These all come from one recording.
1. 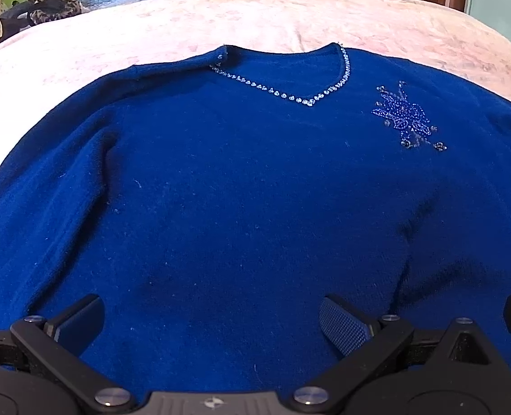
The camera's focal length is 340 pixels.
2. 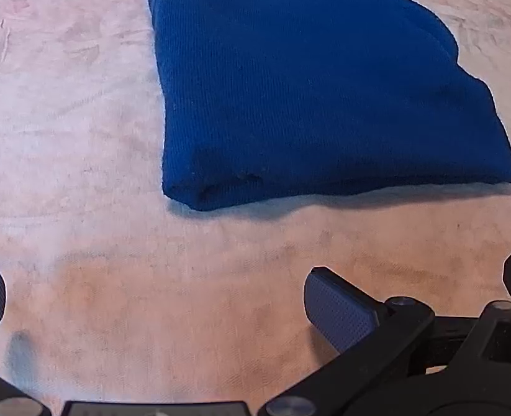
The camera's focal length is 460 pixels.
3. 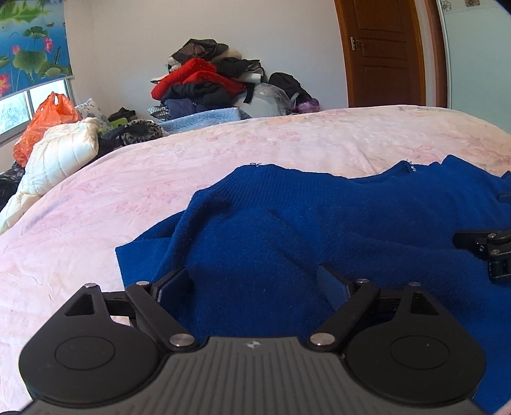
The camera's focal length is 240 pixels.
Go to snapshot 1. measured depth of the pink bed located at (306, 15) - 51.5 centimeters
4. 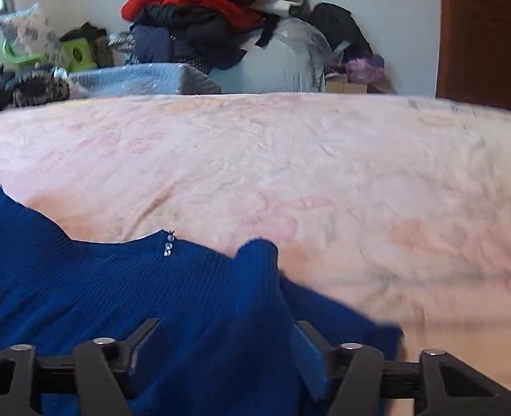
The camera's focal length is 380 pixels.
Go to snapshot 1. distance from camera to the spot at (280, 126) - 27.0 centimeters
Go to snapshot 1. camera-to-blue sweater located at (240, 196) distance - 21.4 centimeters
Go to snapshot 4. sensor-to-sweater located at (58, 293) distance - 22.6 centimeters
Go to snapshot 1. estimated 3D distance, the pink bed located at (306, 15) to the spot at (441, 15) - 35.5 centimeters
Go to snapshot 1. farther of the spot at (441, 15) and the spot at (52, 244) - The spot at (441, 15)
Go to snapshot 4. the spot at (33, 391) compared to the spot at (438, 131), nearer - The spot at (33, 391)
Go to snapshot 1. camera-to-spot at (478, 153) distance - 25.1 centimeters
